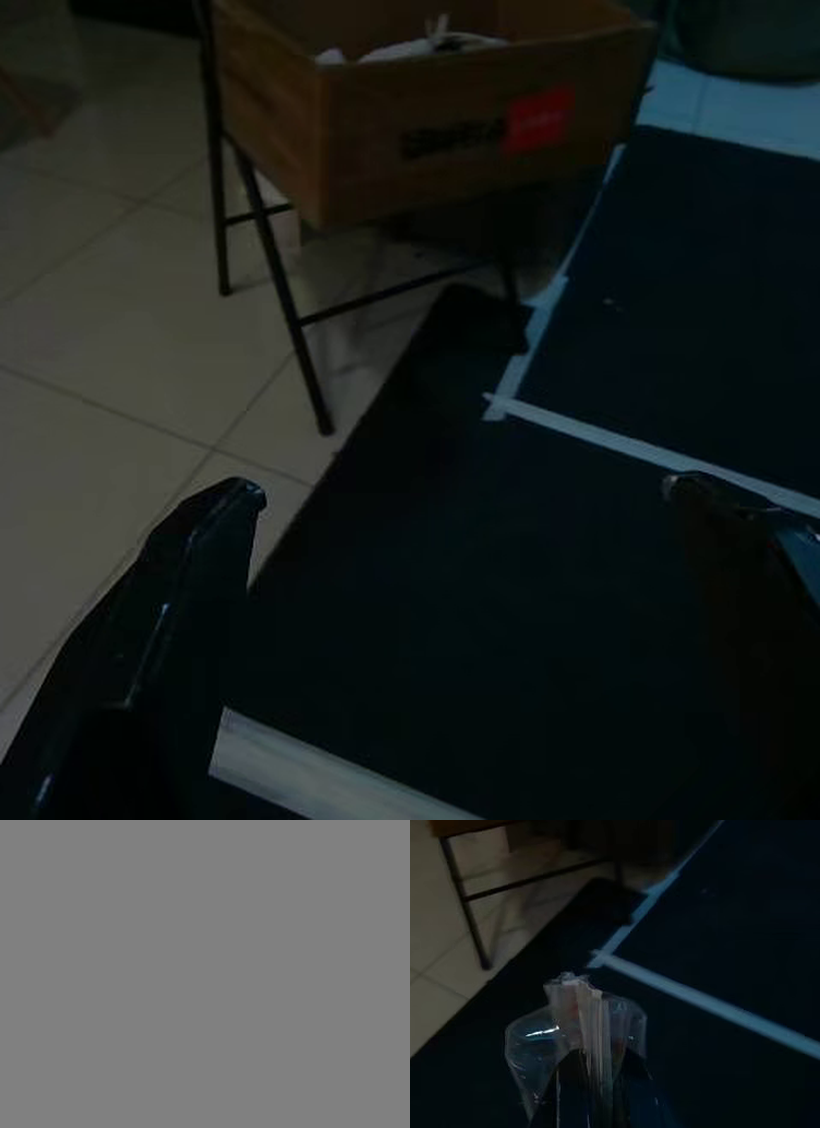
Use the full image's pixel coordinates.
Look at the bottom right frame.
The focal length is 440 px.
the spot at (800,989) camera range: 1.027 m.
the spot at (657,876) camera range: 1.327 m.
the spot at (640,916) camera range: 1.208 m.
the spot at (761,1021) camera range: 0.973 m.
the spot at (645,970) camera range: 1.077 m.
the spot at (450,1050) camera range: 0.926 m.
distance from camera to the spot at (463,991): 1.039 m.
